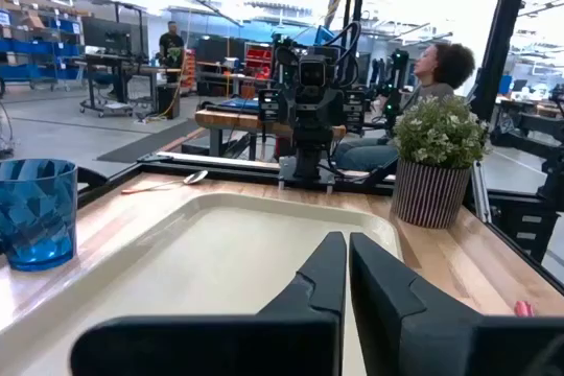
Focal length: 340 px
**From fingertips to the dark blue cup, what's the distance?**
403 mm

